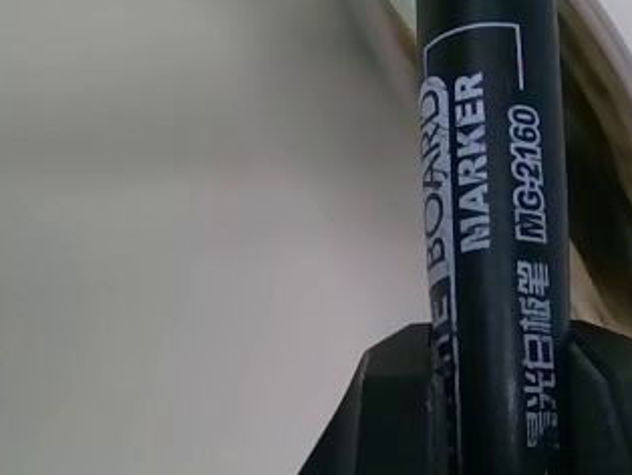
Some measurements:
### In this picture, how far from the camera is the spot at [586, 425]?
approximately 7.6cm

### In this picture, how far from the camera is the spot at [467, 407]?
approximately 8.3cm

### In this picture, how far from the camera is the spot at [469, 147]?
approximately 9.0cm

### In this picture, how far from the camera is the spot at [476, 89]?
approximately 9.1cm

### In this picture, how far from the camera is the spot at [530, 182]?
approximately 8.9cm

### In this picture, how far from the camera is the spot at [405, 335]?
approximately 9.3cm

